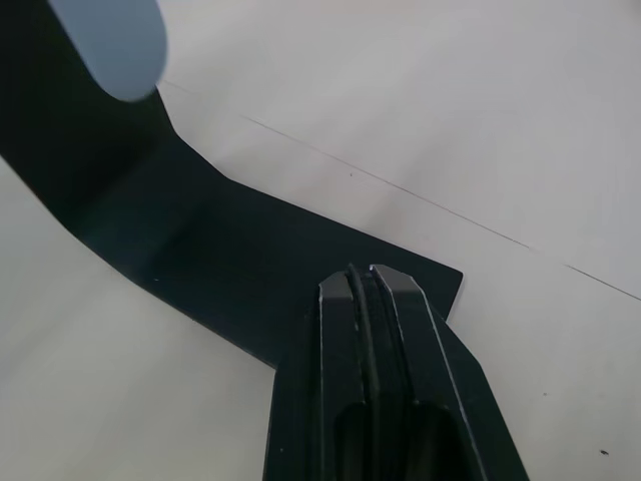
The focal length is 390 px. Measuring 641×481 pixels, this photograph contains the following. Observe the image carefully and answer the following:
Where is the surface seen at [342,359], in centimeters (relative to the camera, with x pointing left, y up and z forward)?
(-0.3, -1.9, 6.2)

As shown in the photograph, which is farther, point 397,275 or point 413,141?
point 413,141

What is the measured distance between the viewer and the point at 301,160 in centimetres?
16.1

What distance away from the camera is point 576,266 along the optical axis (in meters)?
0.13

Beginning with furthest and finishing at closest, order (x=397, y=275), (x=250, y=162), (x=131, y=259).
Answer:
(x=250, y=162), (x=131, y=259), (x=397, y=275)

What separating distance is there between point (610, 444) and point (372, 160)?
11.6 cm

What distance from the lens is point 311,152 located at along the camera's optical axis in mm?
164

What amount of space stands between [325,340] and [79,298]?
98 mm

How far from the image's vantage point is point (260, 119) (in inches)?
6.97

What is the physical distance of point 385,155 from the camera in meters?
0.16

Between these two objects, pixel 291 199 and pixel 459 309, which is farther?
pixel 291 199

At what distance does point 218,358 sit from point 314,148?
0.305ft

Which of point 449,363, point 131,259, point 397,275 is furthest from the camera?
point 131,259

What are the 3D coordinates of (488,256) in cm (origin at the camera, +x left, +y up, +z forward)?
(-5.6, -0.7, 13.2)

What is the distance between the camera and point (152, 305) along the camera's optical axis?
0.12 m

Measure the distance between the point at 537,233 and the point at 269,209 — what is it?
3.74 inches

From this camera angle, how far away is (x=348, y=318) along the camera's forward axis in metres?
0.07

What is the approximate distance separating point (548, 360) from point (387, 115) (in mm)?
117

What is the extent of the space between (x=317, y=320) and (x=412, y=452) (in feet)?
0.08

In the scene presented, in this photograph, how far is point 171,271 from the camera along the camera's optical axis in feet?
0.42

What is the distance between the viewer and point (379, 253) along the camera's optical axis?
0.432ft

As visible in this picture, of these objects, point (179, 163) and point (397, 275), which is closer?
point (397, 275)

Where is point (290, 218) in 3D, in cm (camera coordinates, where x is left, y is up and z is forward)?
(1.1, 0.6, 14.1)
